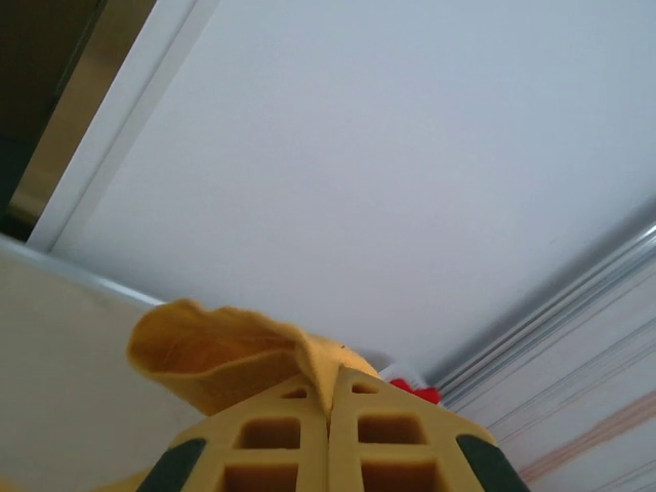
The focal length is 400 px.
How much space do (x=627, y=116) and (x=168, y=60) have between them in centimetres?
79.3

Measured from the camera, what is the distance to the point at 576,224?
867 millimetres

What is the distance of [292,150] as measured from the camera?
26.17 inches

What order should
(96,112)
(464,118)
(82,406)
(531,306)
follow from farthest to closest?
(531,306) → (464,118) → (96,112) → (82,406)

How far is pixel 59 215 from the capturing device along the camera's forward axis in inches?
26.35

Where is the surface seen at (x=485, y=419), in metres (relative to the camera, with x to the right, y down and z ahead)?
(0.385, 0.420, 0.944)

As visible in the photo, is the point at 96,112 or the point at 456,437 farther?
the point at 96,112

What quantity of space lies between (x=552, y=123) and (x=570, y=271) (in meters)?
0.41

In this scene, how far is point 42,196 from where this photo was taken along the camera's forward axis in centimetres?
64.1

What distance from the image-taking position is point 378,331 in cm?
97.1

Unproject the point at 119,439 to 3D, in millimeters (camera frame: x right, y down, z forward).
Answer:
(-259, 248, 500)

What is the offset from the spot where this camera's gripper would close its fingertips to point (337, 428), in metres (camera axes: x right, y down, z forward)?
(0.002, -0.003, -0.027)

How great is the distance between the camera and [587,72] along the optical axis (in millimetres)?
661

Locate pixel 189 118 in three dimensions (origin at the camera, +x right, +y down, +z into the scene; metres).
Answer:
(-0.207, -0.192, 0.610)

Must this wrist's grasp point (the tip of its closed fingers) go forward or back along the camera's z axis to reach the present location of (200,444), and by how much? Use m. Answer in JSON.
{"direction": "back", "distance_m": 0.031}

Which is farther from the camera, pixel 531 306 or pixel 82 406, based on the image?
pixel 531 306

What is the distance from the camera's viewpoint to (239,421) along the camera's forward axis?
0.229ft

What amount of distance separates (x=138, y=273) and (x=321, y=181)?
0.39m

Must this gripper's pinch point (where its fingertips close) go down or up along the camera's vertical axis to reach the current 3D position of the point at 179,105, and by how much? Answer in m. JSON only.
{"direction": "up", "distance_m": 0.242}

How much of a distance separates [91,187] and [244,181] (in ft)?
0.81

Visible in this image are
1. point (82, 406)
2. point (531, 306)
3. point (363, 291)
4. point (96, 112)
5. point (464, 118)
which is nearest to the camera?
point (82, 406)

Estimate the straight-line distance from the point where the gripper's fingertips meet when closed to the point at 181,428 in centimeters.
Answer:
56.4

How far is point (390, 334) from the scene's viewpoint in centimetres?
98.6

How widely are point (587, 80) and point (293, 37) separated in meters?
0.50

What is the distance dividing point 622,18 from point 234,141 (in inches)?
25.15

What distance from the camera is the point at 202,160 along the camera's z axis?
652mm

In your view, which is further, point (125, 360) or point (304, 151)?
point (304, 151)
